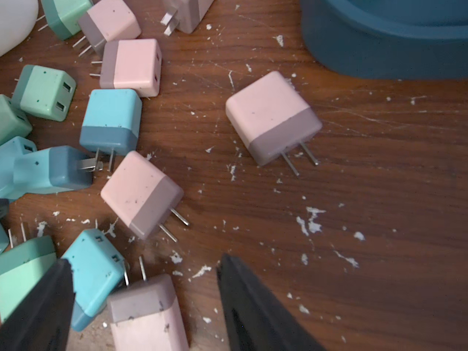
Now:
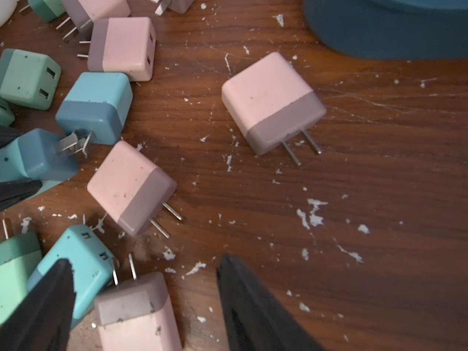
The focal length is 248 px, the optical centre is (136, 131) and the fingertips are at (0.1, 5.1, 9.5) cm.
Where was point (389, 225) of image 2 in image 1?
[383, 232]
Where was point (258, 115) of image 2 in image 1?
[259, 129]
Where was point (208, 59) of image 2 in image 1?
[213, 75]
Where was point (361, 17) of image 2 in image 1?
[351, 42]
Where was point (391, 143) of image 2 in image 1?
[384, 155]
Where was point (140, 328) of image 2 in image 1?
[150, 325]
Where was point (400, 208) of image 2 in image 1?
[394, 216]
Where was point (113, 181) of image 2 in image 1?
[125, 188]
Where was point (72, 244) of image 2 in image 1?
[86, 247]
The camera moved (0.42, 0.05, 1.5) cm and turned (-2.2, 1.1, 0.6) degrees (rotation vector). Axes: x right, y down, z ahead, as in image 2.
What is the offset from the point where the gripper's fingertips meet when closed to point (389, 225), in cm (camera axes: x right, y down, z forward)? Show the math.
Same point in image 1: (383, 232)
Lens distortion: small
Without the rotation = (383, 232) rotated by (2.2, -1.1, -0.6) degrees = (371, 217)
Parallax in x = 371 - 389 = -18 px
Pixels from centre = 371 - 136 = 235 px
Depth = (focal length * move right - pixels from centre * move ahead) / parallax = (248 * 0.42 - 235 * 1.5) / (-18) = (104.16 - 352.5) / (-18) = -248.34 / (-18) = 13.8 cm
Right of the camera: about 14.1 cm
Down from the camera: about 4.9 cm
Offset = (right, down, depth) - fingertips = (14.1, 4.9, 13.8) - (0.1, 5.1, 9.5) = (14.0, -0.2, 4.3) cm
Between the fingers? no
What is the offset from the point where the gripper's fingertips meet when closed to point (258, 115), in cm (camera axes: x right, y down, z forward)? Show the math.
Same point in image 1: (259, 129)
Lens distortion: small
Without the rotation = (259, 129) rotated by (2.2, -1.1, -0.6) degrees = (253, 118)
Parallax in x = 253 - 258 = -5 px, too small to triangulate
Depth by eye: about 15.2 cm
Right of the camera = (x - centre x) * depth / focal length = (258 - 136) * 15.2 / 248 = 7.5 cm
Down from the camera = (y - centre y) * depth / focal length = (115 - 131) * 15.2 / 248 = -1.0 cm
Offset = (right, down, depth) - fingertips = (7.5, -1.0, 15.2) - (0.1, 5.1, 9.5) = (7.4, -6.1, 5.7) cm
Between the fingers? no
